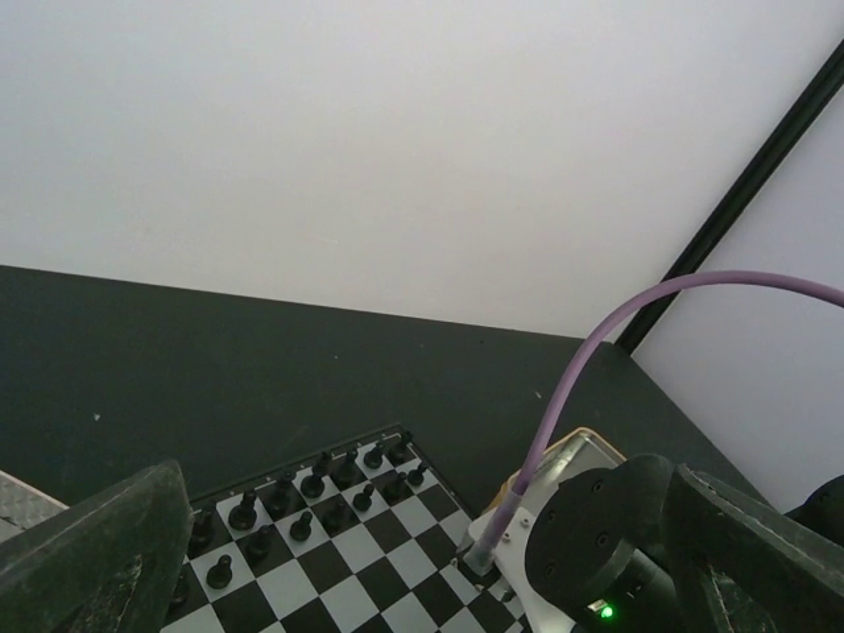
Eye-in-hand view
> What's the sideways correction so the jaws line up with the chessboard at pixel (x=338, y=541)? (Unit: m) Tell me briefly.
Should be 0.069 m left.
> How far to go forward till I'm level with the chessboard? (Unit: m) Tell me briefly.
Something like 0.207 m.
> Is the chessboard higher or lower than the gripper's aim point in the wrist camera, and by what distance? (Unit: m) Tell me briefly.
Shift 0.250 m down to line up.
